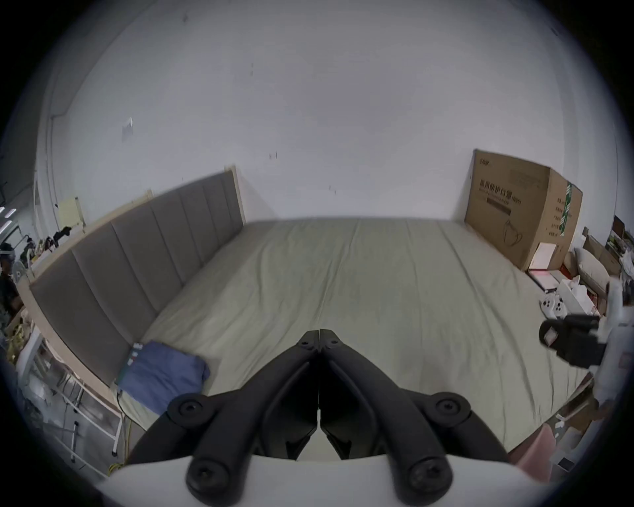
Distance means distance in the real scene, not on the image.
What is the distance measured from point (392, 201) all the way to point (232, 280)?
37.34 inches

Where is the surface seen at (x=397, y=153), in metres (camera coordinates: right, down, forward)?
(0.448, -0.566, 0.892)

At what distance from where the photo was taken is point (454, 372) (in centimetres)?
28.0

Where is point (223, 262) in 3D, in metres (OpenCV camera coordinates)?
(-0.398, 0.036, 0.737)

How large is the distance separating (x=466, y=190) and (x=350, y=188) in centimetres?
79.5

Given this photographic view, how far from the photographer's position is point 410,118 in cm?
77.1

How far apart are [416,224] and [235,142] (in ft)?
3.83

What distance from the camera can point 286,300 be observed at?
530 millimetres

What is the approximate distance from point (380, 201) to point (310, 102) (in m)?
0.69

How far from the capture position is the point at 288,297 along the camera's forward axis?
54.0cm

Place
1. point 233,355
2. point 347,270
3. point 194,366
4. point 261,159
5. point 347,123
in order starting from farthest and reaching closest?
1. point 261,159
2. point 347,123
3. point 347,270
4. point 233,355
5. point 194,366

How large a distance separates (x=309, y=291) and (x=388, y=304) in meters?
0.24

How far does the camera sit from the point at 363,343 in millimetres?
391

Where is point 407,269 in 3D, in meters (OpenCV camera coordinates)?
(0.320, 0.054, 0.615)

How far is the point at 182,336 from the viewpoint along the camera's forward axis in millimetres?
405

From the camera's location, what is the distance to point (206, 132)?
2.899ft

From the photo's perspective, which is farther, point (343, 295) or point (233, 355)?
point (343, 295)

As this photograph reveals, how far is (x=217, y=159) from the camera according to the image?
0.98 m

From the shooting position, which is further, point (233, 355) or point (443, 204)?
point (443, 204)

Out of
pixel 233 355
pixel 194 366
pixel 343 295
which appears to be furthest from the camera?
pixel 343 295

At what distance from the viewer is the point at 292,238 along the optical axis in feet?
2.92

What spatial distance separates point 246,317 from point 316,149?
898mm
